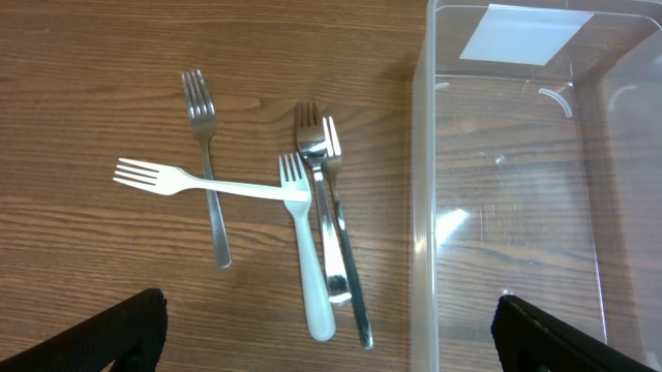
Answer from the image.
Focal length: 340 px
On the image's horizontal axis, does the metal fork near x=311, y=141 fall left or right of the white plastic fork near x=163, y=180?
Right.
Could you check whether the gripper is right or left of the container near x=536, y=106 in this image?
Left.
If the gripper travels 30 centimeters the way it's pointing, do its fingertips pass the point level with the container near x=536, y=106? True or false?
True.
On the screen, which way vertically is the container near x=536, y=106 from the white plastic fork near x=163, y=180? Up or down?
Up.
